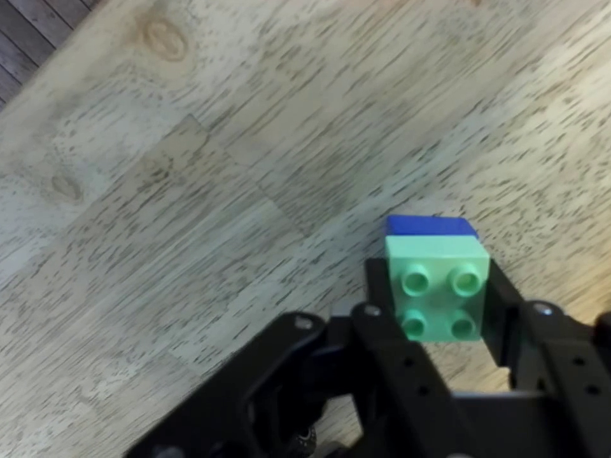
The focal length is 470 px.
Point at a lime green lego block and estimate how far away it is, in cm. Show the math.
Position in the image: (438, 286)
Edges: (437, 235), (437, 341)
Span in pixels = 341 - 235 = 106 px
True span ≈ 3.5 cm
Depth = focal length × true span / span in pixels = 470 × 3.5 / 106 = 15.5 cm
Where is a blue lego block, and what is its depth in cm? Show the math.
Position in the image: (429, 225)
Edges: (386, 225), (472, 226)
Span in pixels = √((472 - 386)² + (226 - 225)²) = 86 px
True span ≈ 3.1 cm
Depth = focal length × true span / span in pixels = 470 × 3.1 / 86 = 16.9 cm
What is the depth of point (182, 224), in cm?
17.9
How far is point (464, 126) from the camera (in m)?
0.169
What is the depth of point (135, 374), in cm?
20.5
